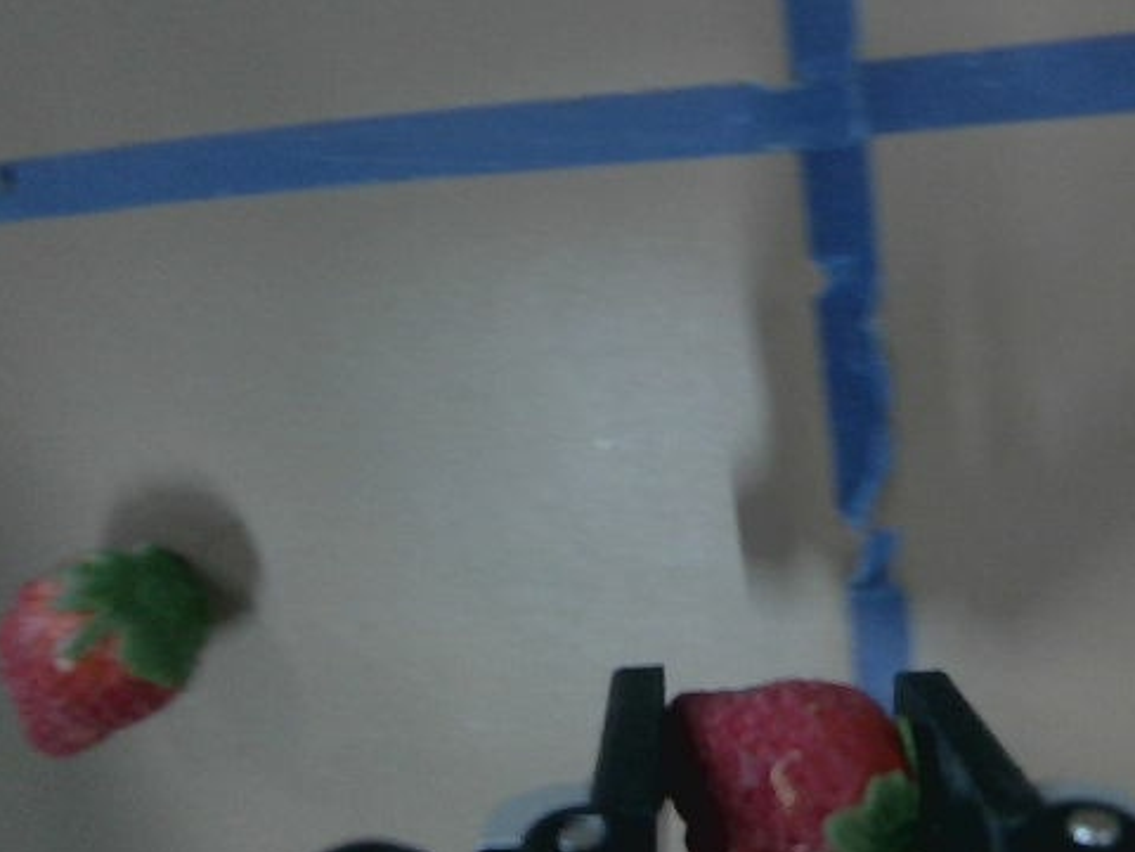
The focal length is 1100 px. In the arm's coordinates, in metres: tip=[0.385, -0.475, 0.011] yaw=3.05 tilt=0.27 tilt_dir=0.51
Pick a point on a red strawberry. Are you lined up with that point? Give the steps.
Red strawberry: at (98, 642)
Where the gripper would land: (803, 674)
Gap right in the image ≈ -0.114 m
Gap up in the image ≈ 0.006 m
Image right, in the arm's axes = (cos(yaw), sin(yaw)) = (cos(3.05), sin(3.05)) = (-0.996, 0.091)
Image up, in the arm's axes = (-sin(yaw), cos(yaw)) = (-0.091, -0.996)
Move = gap right × image right + gap up × image up = -0.114 × (-0.996, 0.091) + 0.006 × (-0.091, -0.996) = (0.113, -0.016) m
Target = tip + move = (0.385, -0.475) + (0.113, -0.016) = (0.498, -0.491) m
Length of the move = √(0.113² + (-0.016)²) = 0.114 m
Lined up (within 0.02 m)? 0.114 ≥ 0.02, so no
